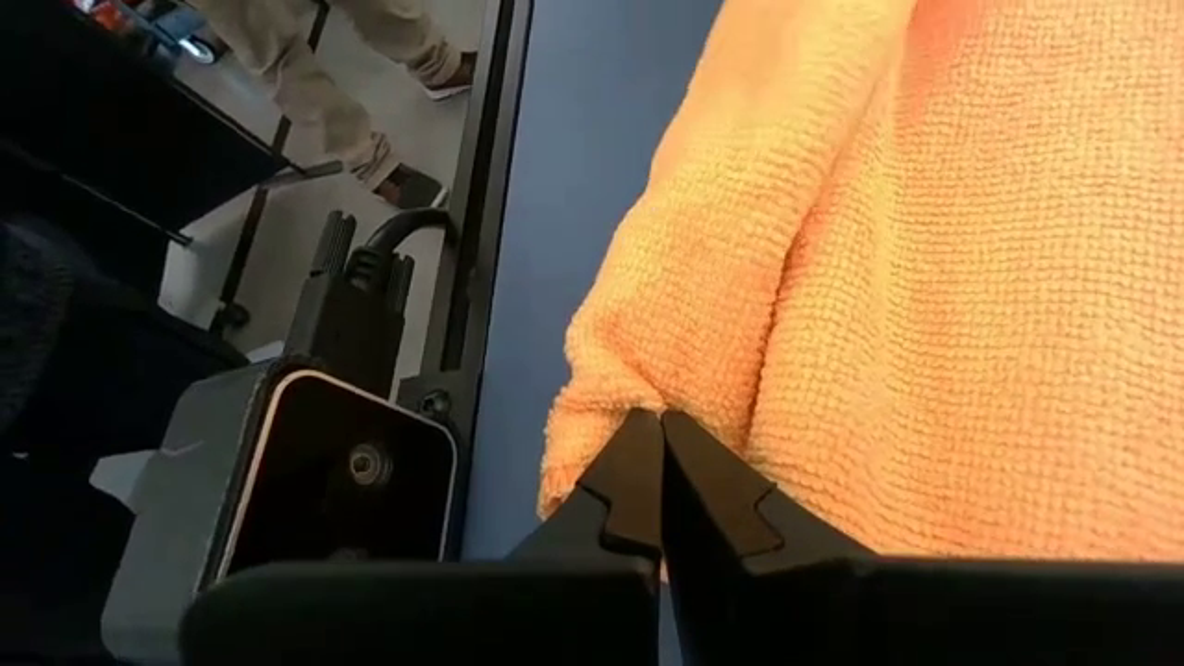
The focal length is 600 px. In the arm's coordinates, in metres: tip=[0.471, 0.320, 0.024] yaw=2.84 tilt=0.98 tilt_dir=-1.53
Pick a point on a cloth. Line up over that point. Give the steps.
Cloth: pixel (681, 352)
Going straight down, the gripper lands at: (681, 461)
Offset right in the image ≈ 0.009 m
Offset up in the image ≈ 0.012 m
Image right, in the arm's axes = (cos(yaw), sin(yaw)) = (cos(2.84), sin(2.84)) = (-0.955, 0.297)
Image up, in the arm's axes = (-sin(yaw), cos(yaw)) = (-0.297, -0.955)
Move = offset right × image right + offset up × image up = 0.009 × (-0.955, 0.297) + 0.012 × (-0.297, -0.955) = (-0.012, -0.009) m
New position = tip + move = (0.471, 0.320) + (-0.012, -0.009) = (0.459, 0.311) m
Distance to move = √((-0.012)² + (-0.009)²) = 0.015 m
Lined up before moving (within 0.02 m)? 0.015 < 0.02, so yes
